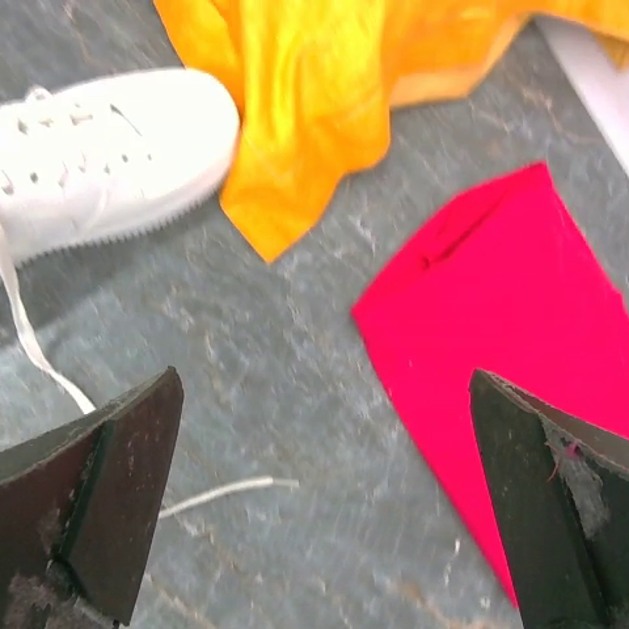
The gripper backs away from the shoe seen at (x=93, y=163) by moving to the right.
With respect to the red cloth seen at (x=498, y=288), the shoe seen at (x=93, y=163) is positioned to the left in the frame.
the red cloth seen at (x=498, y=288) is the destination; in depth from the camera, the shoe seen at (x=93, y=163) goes farther
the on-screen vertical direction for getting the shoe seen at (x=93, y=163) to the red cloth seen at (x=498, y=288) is down
